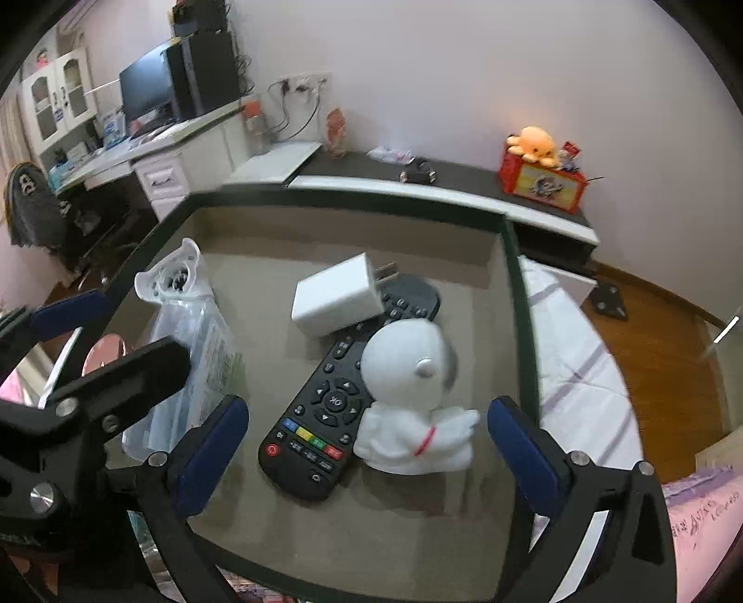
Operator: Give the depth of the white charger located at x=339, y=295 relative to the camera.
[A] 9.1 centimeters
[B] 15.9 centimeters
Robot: B
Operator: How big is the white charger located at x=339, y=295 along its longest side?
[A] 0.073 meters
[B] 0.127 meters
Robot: A
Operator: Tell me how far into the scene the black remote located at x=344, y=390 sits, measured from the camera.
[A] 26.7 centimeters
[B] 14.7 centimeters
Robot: B
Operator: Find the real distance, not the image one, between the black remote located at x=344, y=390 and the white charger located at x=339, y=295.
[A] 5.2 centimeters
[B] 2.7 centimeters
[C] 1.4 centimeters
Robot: A
